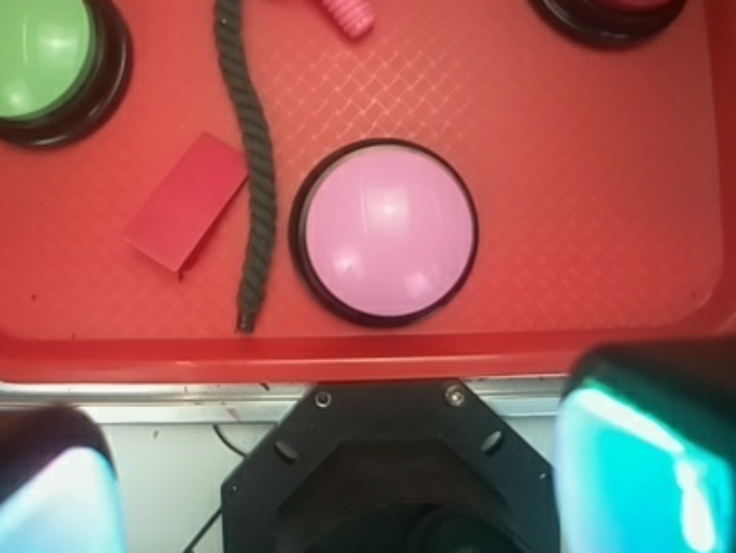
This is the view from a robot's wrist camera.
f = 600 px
[INFO] distance from camera to the spot at pixel (729, 288) (mm): 292
[INFO] estimated 3D distance, the spot at pixel (572, 304) to the spot at pixel (333, 82) (mm): 159
[INFO] the spot at pixel (641, 324) depth from viewpoint (mm): 297
